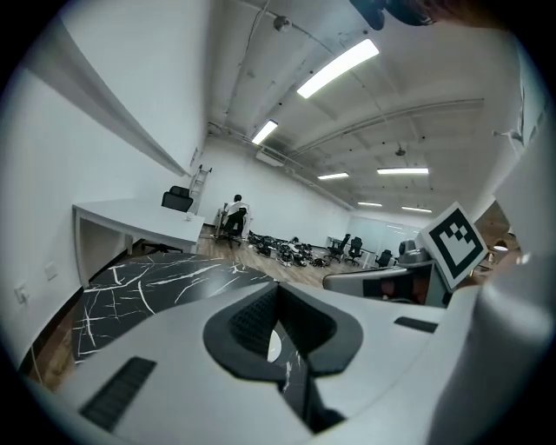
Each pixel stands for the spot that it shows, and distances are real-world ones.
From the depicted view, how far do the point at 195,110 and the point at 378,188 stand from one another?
7057mm

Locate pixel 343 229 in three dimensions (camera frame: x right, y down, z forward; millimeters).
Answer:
(3841, 562, 7022)

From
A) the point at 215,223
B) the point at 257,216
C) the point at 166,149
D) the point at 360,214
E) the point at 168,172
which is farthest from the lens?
the point at 360,214

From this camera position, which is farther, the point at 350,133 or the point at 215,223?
the point at 215,223

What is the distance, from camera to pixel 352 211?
6.704 metres

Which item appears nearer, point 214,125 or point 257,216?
point 214,125

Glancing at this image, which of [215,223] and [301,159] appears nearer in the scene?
[215,223]

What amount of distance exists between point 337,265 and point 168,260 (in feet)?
15.654

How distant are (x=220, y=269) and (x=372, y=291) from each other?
65.6 cm

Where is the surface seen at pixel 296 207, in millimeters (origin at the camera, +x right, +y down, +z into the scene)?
(847, -505, 5458)

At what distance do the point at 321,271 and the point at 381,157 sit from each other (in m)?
3.799

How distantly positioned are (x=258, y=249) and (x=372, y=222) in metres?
5.761

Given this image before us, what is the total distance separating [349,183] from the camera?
5749 mm

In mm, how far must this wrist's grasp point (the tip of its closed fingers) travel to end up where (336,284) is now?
80

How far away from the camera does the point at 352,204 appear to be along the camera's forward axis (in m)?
6.369

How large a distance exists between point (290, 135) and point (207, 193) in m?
3.123

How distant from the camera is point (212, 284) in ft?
1.539

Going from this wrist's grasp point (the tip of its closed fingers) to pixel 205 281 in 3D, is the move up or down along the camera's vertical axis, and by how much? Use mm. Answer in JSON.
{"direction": "down", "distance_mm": 203}

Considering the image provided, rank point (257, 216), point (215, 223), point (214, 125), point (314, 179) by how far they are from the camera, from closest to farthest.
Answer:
point (214, 125)
point (215, 223)
point (257, 216)
point (314, 179)

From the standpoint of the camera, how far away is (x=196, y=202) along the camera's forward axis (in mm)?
3717

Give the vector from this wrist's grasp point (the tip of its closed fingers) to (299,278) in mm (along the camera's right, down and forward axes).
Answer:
(435, 1107, 2298)

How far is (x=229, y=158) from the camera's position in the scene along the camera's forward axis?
4.068m

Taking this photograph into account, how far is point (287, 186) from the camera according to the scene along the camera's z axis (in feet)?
16.995

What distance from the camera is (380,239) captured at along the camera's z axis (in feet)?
17.154

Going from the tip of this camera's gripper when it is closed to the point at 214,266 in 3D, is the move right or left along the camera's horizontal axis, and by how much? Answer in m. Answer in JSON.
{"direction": "left", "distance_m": 0.330}

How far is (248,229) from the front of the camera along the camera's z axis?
299.1cm

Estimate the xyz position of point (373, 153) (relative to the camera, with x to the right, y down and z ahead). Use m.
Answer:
(2.858, -1.953, 3.127)
